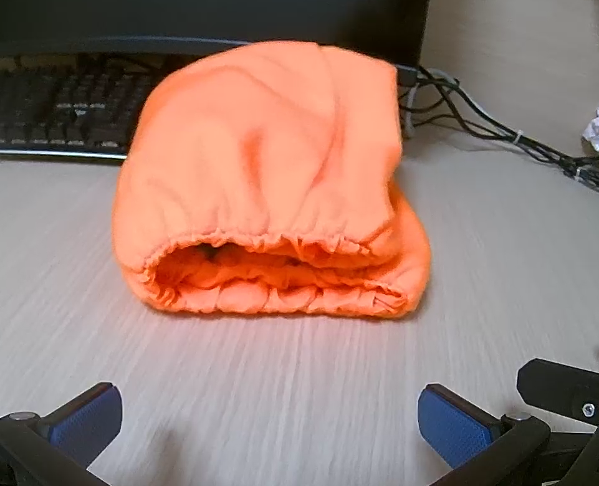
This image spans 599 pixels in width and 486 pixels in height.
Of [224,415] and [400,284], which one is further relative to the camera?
[400,284]

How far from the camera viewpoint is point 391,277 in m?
0.243

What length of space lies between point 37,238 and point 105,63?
22.2cm

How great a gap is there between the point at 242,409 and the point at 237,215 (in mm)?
87

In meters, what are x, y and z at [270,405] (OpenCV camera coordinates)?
(-0.012, 0.071, 0.199)

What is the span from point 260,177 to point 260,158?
12 mm

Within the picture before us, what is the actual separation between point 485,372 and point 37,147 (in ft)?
1.193

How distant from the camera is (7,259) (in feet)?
0.840

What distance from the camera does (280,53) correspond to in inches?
12.54

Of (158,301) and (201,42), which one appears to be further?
(201,42)

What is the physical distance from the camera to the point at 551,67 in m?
0.512

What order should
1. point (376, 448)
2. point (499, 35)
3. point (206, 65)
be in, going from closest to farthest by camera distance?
point (376, 448), point (206, 65), point (499, 35)

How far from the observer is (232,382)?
20.7cm

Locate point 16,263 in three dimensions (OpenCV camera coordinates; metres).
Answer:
(-0.174, 0.010, 0.253)

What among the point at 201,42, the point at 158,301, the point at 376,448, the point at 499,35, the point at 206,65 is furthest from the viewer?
the point at 499,35

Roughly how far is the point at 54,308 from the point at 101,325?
0.032m

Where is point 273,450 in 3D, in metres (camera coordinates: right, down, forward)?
(-0.010, 0.085, 0.180)

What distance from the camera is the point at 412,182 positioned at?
41.5cm

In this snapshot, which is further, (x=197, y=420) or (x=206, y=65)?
(x=206, y=65)

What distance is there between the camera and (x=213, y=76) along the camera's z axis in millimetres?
276

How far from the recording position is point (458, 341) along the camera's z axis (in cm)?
24.9

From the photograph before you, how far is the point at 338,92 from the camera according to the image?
0.308m

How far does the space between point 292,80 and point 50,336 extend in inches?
8.46
